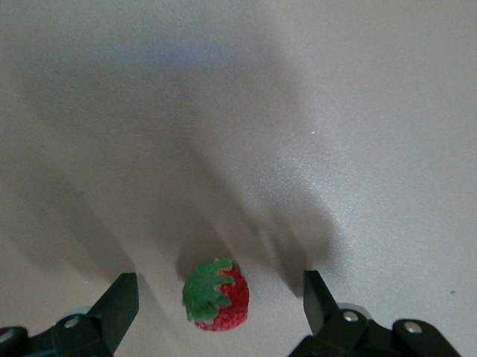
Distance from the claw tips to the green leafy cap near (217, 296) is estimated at 0.041 metres.
